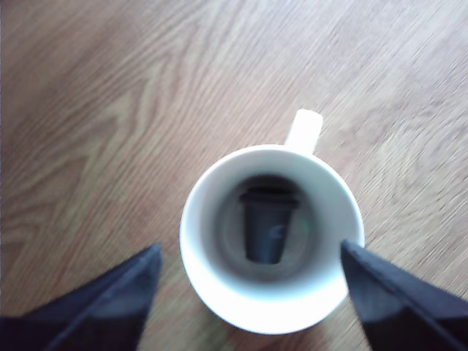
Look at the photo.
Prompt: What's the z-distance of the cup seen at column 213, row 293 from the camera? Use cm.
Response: approximately 15.0 cm

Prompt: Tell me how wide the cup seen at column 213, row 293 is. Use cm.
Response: approximately 8.2 cm

